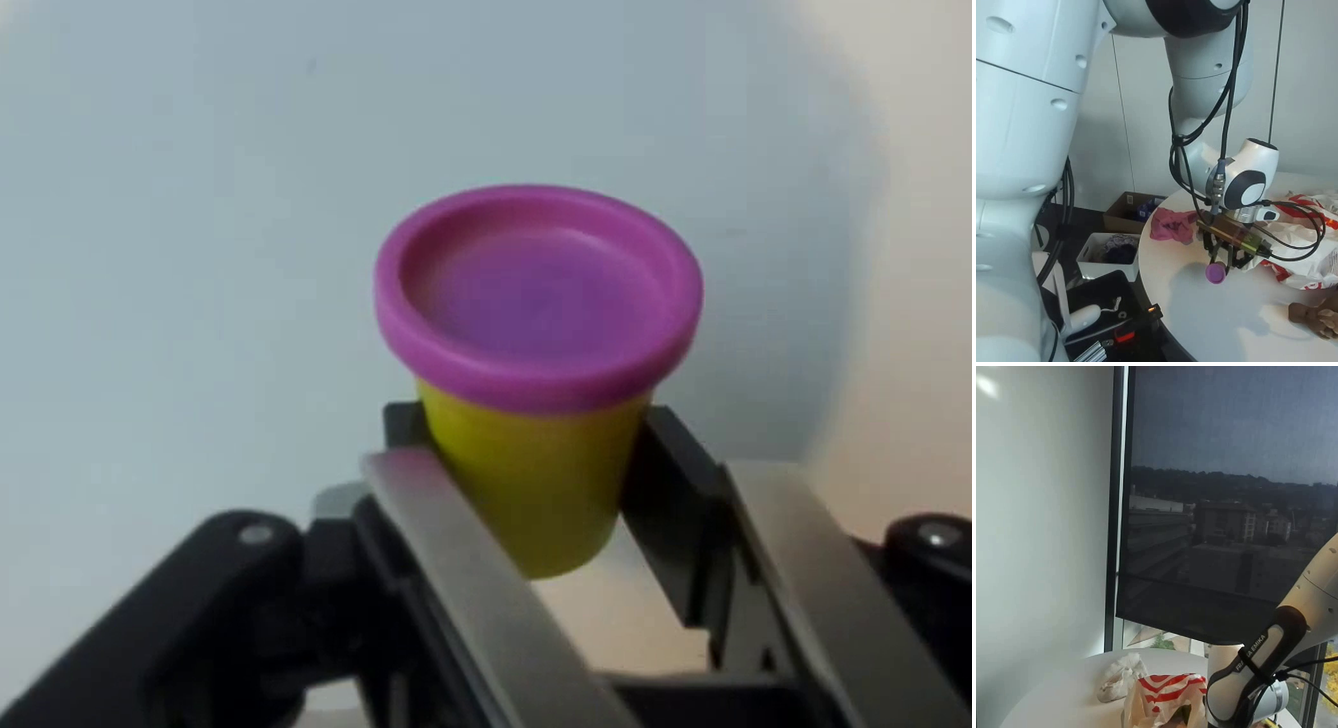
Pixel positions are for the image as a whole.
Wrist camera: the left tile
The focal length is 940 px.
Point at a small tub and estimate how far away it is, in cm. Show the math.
Location: (543, 310)
Edges: (483, 187), (625, 468)
Size in pixels = √((625 - 483)² + (468 - 187)²) = 315 px
True size ≈ 4.8 cm
Depth = focal length × true size / size in pixels = 940 × 4.8 / 315 = 14.3 cm
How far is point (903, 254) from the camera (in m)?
0.253
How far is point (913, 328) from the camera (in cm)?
25.8
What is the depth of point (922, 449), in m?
0.265
